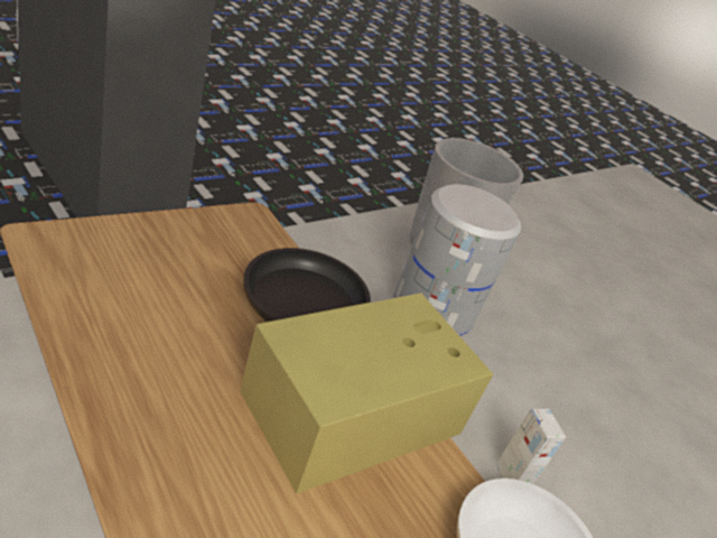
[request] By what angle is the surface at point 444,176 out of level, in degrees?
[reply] 87
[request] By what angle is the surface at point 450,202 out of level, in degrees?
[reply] 0
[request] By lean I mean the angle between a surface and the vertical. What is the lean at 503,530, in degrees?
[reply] 90
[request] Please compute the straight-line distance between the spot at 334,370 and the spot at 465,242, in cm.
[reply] 16
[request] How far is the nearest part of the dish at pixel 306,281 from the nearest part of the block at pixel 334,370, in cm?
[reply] 2
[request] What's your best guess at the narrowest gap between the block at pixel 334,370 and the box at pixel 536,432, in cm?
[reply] 3
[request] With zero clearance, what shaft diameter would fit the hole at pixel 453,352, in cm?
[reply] 1
